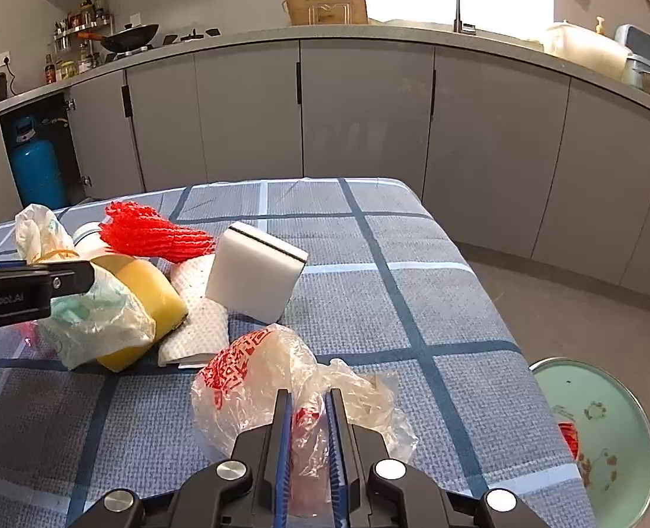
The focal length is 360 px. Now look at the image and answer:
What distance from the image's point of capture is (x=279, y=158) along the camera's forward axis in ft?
4.239

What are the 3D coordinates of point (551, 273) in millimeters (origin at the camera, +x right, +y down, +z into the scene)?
(829, 7, 1147)

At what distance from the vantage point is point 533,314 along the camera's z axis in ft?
3.355

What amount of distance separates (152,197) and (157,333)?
0.299m

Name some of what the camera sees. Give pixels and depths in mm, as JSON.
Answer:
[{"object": "green basin", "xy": [599, 431], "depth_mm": 331}]

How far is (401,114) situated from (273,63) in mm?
459

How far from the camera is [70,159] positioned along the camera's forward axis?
1609 mm

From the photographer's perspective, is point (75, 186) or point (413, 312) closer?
point (413, 312)

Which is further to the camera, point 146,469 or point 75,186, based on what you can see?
point 75,186

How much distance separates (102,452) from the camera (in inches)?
6.21

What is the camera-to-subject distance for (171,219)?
1.291 feet

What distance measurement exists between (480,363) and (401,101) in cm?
101.6

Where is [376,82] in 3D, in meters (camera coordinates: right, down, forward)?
(0.166, -0.574, 1.038)

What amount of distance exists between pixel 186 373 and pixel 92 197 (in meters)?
1.964

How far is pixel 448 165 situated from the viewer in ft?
3.618

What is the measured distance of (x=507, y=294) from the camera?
3.631 feet

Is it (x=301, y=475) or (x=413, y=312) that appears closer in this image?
(x=301, y=475)

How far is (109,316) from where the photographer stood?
175 mm
